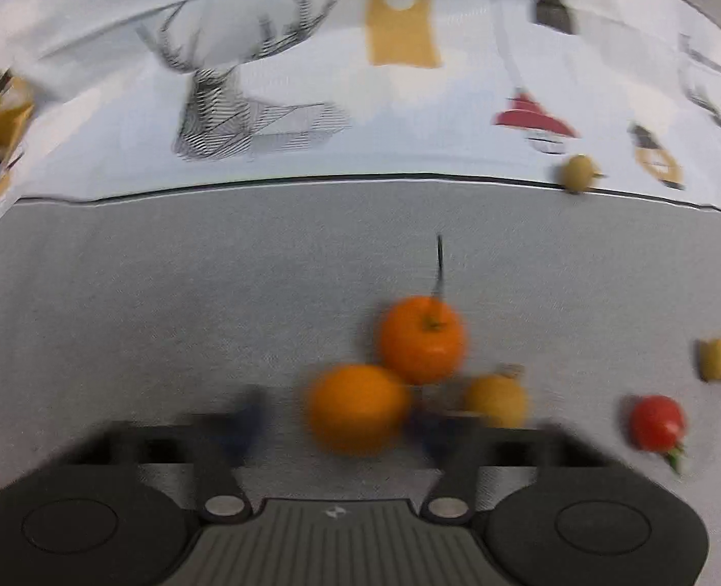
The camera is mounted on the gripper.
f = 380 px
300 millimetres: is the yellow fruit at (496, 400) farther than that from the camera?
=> no
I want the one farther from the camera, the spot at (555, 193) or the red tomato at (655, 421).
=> the spot at (555, 193)
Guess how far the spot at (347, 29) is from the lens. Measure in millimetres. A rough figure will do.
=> 276 millimetres
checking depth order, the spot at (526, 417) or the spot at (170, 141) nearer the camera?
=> the spot at (526, 417)
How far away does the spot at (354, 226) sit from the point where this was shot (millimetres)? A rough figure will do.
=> 209 millimetres
